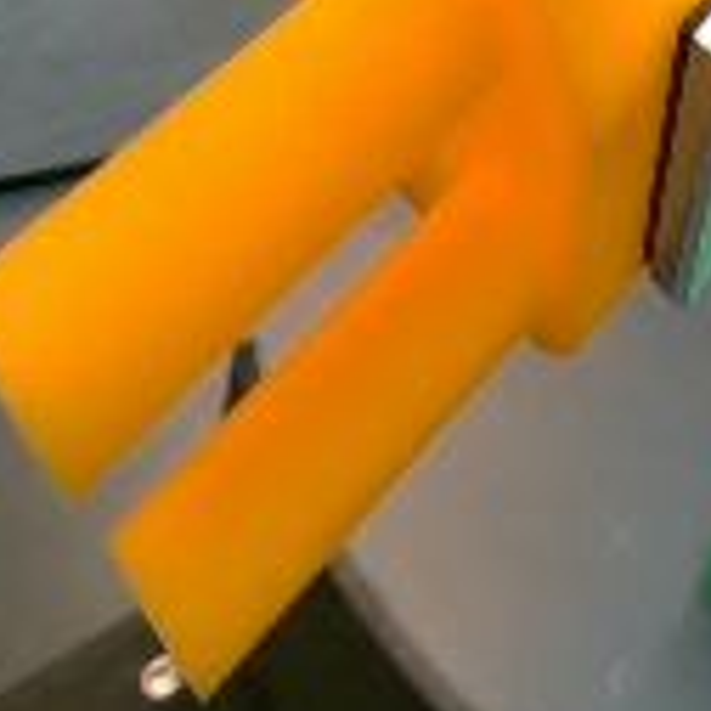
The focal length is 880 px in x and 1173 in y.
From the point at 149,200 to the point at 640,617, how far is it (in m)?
0.28

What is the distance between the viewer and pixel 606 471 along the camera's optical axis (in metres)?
0.37

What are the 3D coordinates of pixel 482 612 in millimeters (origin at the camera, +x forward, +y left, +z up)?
(308, -45, -66)

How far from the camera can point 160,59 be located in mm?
420

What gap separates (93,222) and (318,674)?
6.42 inches

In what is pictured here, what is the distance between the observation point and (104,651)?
0.851 ft

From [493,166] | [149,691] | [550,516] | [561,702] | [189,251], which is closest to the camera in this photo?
[189,251]

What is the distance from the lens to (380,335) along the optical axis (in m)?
0.11

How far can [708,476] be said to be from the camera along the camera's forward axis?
38.4 centimetres

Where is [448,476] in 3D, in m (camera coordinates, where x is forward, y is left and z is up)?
(0.344, -0.037, -0.035)

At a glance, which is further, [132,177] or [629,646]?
[629,646]

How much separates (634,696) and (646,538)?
0.206ft

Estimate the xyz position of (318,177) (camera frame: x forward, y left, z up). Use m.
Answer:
(0.099, 0.004, 0.015)

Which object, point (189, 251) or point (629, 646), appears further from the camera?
point (629, 646)

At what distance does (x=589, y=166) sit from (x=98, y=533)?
0.22 metres

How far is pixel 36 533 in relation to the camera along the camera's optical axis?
0.29m

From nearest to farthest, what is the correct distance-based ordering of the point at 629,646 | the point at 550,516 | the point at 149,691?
the point at 149,691 → the point at 629,646 → the point at 550,516

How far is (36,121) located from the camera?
1.254ft

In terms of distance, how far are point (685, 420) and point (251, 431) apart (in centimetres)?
34.1

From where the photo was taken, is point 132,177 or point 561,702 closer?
point 132,177

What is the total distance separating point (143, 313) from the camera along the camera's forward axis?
0.10 m

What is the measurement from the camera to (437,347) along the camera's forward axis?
0.12 m
